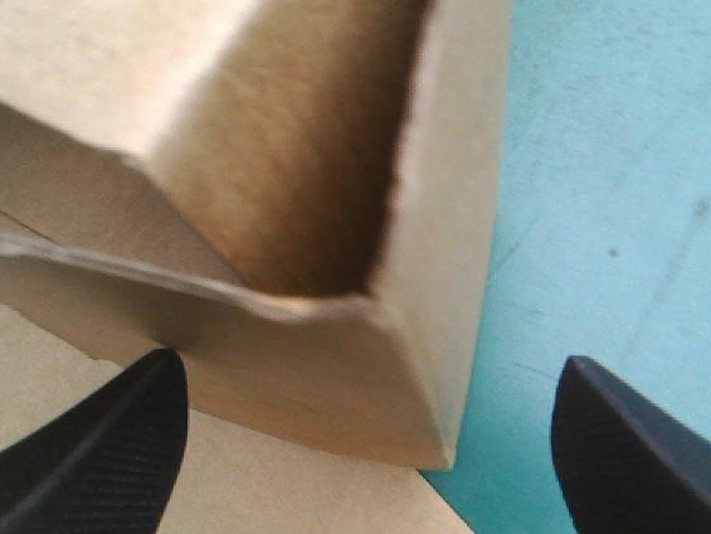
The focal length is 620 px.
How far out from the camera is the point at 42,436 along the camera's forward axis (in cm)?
8.9

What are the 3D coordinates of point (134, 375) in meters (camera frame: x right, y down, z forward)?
(-0.037, 0.018, 0.106)

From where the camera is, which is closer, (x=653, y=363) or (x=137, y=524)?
(x=137, y=524)

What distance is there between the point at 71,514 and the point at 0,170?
266 mm

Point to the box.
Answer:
(341, 150)

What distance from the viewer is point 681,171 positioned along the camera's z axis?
24.2 centimetres

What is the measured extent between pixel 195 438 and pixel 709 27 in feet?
0.881

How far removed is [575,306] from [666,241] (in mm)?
43

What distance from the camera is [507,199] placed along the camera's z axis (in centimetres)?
25.4

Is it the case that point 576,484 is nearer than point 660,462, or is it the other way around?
point 660,462

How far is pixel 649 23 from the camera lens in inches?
10.18

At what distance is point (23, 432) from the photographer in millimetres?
268

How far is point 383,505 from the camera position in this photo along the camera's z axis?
0.235 m

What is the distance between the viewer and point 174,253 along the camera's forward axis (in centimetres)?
27.0

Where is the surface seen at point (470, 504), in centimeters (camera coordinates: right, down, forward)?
(4.1, 8.5, 23.0)

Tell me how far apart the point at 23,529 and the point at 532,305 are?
0.665ft

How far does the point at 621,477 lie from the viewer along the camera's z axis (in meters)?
0.096

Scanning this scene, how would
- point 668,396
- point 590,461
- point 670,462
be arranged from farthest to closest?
point 668,396 > point 590,461 > point 670,462
